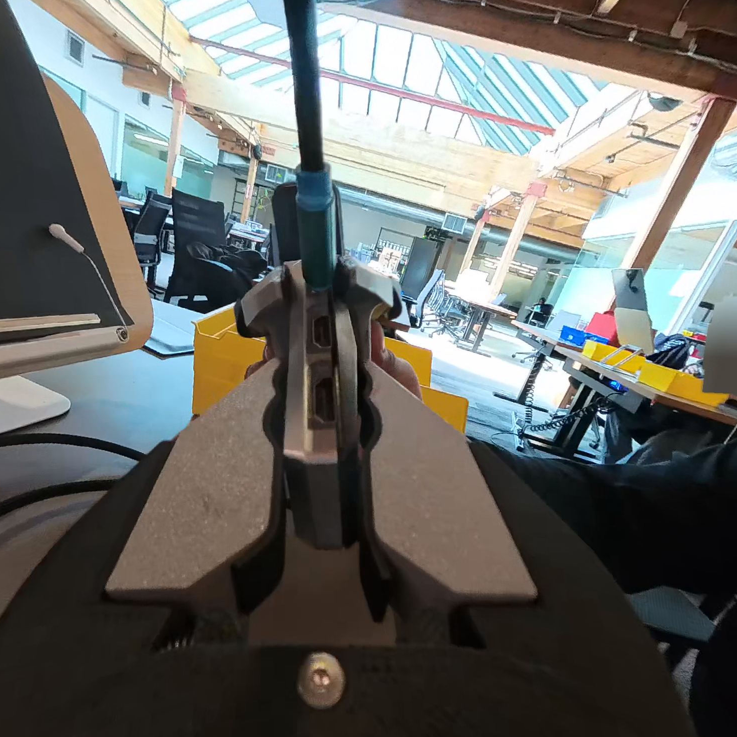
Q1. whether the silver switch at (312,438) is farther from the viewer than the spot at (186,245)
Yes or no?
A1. no

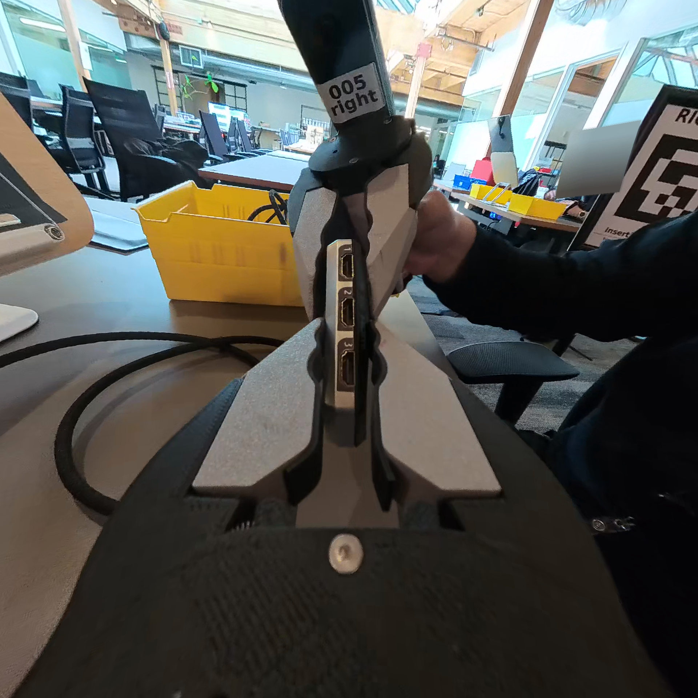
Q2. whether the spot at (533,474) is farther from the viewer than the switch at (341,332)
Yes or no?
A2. no

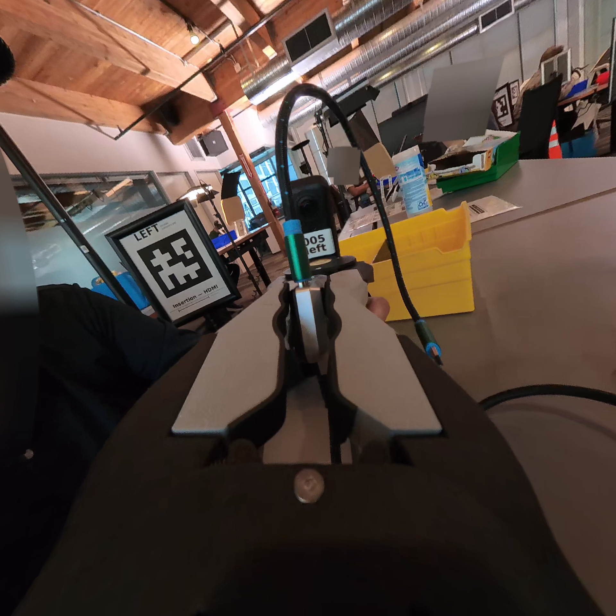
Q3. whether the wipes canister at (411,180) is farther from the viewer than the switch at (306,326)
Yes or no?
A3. yes

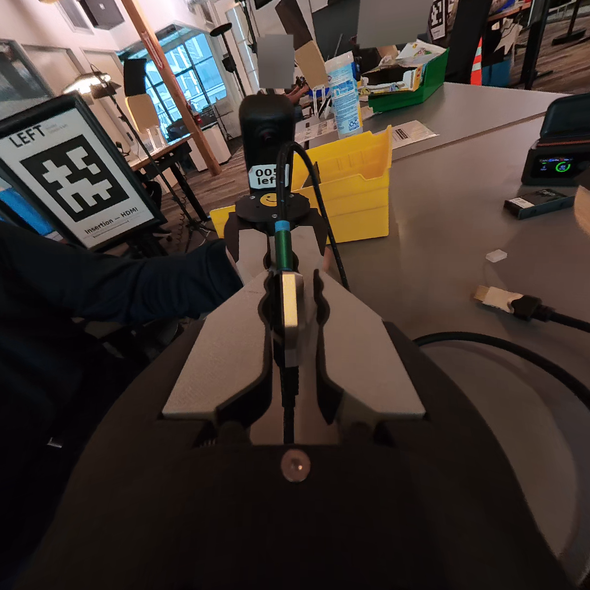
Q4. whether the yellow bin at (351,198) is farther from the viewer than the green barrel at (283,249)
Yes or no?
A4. yes

